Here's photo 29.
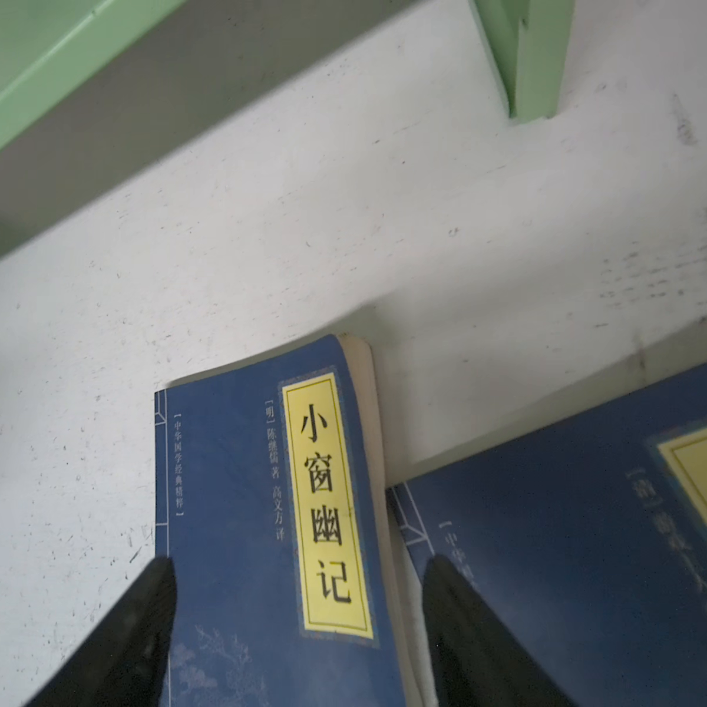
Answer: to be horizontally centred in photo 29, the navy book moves right.
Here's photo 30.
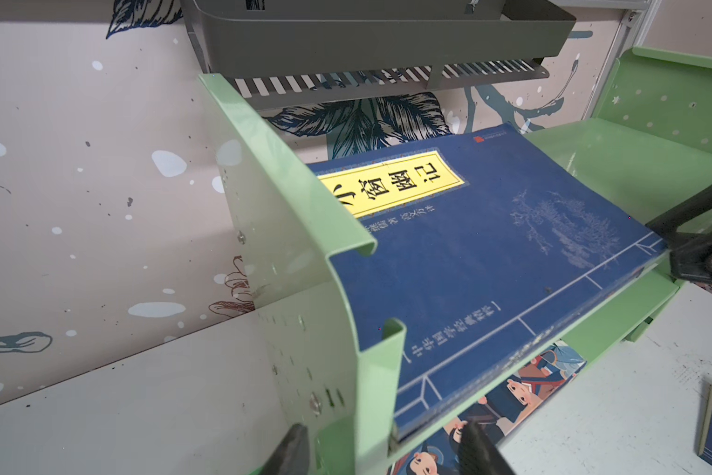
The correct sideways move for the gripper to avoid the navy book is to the left.
